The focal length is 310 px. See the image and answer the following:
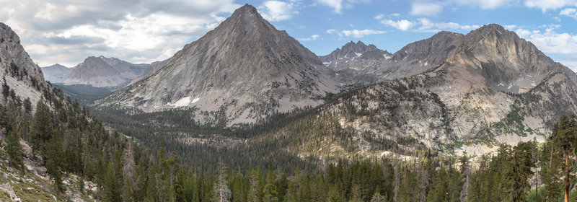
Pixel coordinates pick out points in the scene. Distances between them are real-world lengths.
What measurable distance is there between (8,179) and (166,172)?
26.2 meters

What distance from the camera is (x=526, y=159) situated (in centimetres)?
3816

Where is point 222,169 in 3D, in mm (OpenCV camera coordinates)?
(-12305, 12709, 57219)

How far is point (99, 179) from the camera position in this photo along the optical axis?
69.7m

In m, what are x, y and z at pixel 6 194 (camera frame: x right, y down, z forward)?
(-30.78, 10.21, 33.53)

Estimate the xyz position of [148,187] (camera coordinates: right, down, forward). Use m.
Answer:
(-31.66, 19.61, 69.25)

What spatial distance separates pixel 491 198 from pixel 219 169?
2689 inches

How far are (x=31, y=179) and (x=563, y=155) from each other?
7448cm

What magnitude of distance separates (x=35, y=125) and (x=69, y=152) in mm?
11519

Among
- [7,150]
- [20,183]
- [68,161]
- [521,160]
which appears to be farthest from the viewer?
[68,161]

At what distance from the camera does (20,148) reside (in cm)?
5909

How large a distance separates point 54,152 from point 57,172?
7.17 meters

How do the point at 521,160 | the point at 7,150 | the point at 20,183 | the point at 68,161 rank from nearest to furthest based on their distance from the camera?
the point at 521,160 → the point at 20,183 → the point at 7,150 → the point at 68,161

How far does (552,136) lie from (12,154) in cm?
8653

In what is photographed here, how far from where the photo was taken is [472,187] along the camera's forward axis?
75.1 metres

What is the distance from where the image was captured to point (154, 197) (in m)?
67.5

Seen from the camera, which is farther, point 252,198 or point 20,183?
point 252,198

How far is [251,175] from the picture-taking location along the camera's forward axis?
7581cm

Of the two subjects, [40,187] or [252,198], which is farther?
[252,198]

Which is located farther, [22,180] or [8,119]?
[8,119]

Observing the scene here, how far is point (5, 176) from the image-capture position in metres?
41.8

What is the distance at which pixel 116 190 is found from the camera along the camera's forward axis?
66.2 m

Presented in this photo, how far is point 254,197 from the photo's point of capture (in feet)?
236
